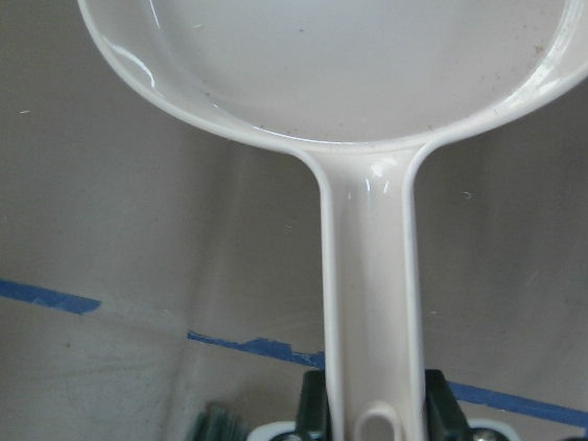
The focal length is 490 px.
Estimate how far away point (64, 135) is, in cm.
26.3
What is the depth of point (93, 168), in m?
0.26
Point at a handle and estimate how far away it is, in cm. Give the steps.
Position in the image: (374, 370)
Edges: (325, 315), (419, 312)
Size in the image = sqrt((419 - 325)^2 + (315 - 312)^2) = 94 px
Actual size ≈ 2.8 cm
Distance = focal length * actual size / size in the image = 490 * 2.8 / 94 = 14.6 cm
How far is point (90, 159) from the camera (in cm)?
26.4
